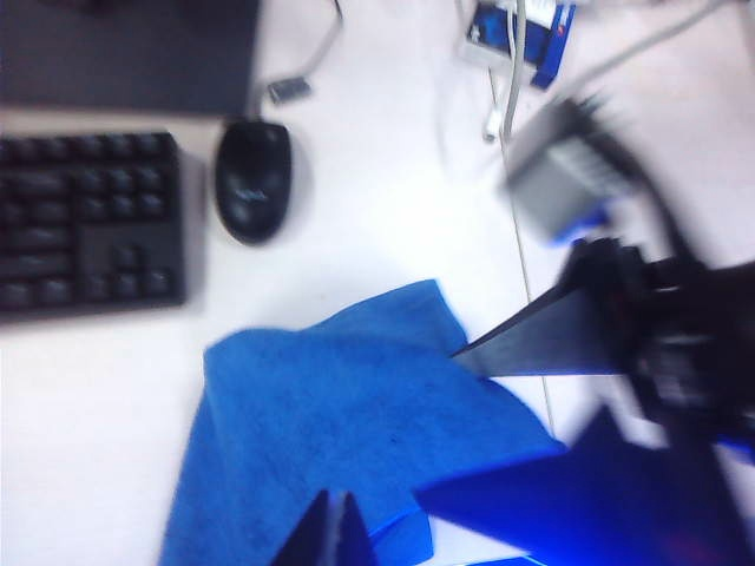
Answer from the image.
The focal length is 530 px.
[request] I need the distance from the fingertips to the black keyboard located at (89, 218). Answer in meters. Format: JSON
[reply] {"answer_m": 0.369}
